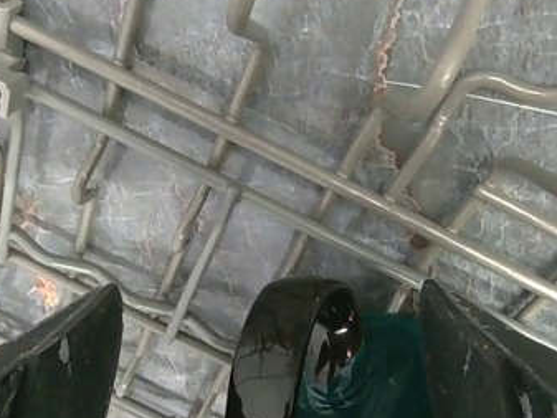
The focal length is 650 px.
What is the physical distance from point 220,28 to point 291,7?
0.017 metres

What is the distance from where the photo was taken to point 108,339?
13.5cm

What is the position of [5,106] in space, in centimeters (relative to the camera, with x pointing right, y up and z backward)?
(-6.6, 2.5, -15.7)

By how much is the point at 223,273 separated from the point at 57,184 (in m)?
0.055

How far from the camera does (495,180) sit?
146mm

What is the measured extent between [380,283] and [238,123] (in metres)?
0.057

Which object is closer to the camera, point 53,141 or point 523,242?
point 523,242

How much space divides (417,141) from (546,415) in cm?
7.7

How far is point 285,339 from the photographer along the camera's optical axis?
0.124m

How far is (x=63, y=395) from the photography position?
0.347 feet

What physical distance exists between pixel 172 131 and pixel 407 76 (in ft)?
0.198

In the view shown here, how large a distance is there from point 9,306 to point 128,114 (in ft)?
0.360

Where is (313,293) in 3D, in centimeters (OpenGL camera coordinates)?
(0.7, -1.7, -13.3)

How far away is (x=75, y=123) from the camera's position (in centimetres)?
17.0

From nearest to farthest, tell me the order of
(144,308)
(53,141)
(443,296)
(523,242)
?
(443,296) < (523,242) < (53,141) < (144,308)

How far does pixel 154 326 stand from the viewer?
211mm

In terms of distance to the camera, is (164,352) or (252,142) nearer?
(252,142)

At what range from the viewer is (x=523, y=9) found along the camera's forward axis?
12.2 centimetres

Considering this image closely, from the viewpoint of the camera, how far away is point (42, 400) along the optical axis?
9.6cm

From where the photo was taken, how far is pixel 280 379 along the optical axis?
12.0 centimetres

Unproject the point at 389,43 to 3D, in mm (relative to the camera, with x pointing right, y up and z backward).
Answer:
(23, 34, -133)

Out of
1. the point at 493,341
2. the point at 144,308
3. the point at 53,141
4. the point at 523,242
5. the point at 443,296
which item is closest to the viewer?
the point at 493,341
